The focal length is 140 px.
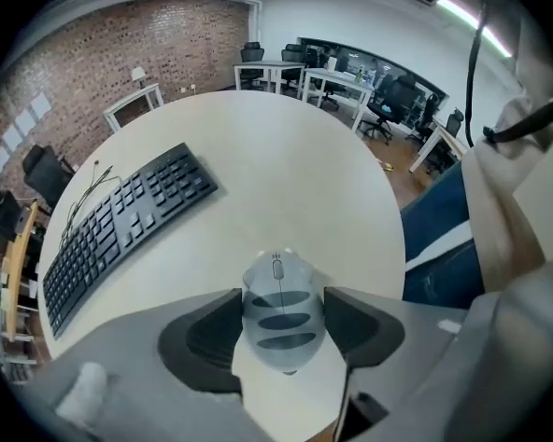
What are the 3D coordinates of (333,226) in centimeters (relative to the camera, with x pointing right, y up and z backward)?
(7.7, -0.7, -18.1)

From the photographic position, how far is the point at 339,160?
24.1 cm

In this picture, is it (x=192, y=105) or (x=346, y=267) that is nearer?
(x=346, y=267)

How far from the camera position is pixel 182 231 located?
16.0cm

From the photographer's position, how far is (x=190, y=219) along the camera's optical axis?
168mm

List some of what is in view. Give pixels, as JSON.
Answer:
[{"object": "grey mouse", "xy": [280, 313]}]

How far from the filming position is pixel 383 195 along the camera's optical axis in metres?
0.213

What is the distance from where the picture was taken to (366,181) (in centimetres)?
22.3

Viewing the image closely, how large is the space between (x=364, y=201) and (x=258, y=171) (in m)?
0.178

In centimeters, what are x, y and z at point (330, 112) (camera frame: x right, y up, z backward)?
(99.5, 205.7, -215.9)

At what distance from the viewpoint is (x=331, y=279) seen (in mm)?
150

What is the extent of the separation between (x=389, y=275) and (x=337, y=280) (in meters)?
0.084

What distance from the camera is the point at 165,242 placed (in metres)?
0.151

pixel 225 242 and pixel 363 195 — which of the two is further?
pixel 363 195

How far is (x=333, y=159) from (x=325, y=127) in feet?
0.433

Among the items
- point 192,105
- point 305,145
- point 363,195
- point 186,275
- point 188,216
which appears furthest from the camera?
point 192,105

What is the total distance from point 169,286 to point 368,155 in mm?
413

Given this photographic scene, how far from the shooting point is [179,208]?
159 mm
